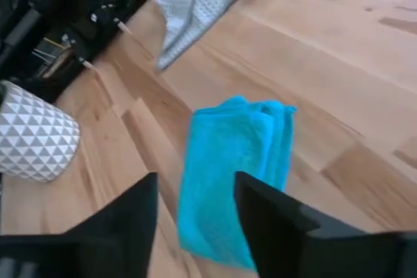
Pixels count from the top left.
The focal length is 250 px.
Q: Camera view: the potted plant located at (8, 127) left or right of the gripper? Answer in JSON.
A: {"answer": "left"}
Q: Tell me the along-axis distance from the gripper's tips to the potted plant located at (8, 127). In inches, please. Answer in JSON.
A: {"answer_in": 8.3}
